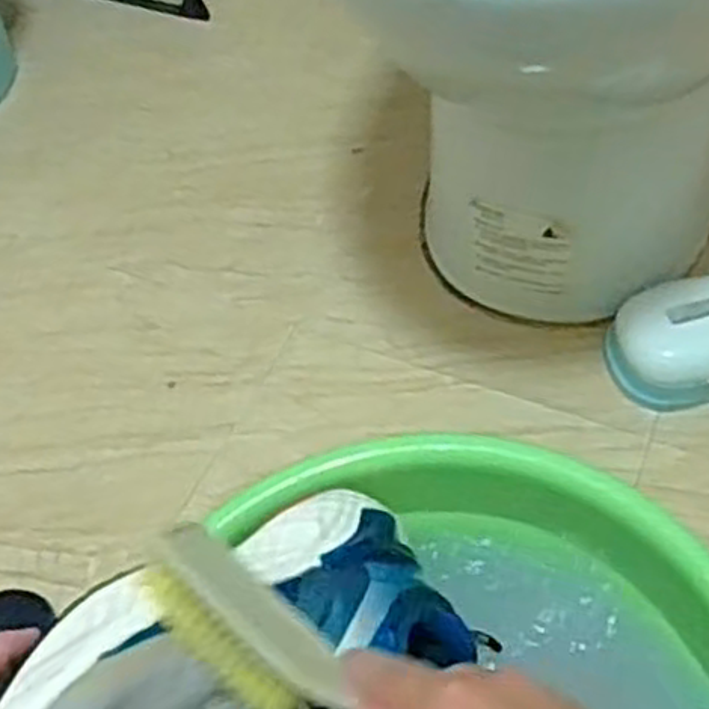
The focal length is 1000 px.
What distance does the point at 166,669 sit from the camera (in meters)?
0.43

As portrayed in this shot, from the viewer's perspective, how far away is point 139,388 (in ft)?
2.68

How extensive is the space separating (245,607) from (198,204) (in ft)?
1.84

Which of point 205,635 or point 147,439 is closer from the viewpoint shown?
point 205,635

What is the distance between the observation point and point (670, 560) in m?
0.55

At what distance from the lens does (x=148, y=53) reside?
1051 millimetres

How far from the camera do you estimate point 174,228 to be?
3.003ft

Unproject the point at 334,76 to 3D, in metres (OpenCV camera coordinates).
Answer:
(-0.020, -0.283, 1.000)

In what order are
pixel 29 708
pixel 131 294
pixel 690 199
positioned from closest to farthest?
1. pixel 29 708
2. pixel 690 199
3. pixel 131 294

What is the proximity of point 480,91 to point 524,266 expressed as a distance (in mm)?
140

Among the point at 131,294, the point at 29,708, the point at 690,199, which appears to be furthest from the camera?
the point at 131,294

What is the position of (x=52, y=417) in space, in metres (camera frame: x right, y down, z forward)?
(-0.236, 0.047, 0.808)

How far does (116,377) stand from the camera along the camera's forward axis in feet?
2.71

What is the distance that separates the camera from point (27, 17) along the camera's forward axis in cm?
108.9

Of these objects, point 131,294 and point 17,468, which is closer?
point 17,468

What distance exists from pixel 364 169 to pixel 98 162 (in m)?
0.26

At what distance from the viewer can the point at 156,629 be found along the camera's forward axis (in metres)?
0.44

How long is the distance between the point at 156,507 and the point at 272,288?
0.22 m

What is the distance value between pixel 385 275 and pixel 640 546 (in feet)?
1.21

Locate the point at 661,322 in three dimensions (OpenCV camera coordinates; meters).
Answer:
(0.228, -0.024, 0.730)

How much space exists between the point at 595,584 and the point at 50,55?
800 mm

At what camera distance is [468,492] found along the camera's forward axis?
591 millimetres

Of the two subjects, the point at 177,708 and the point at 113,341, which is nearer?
the point at 177,708
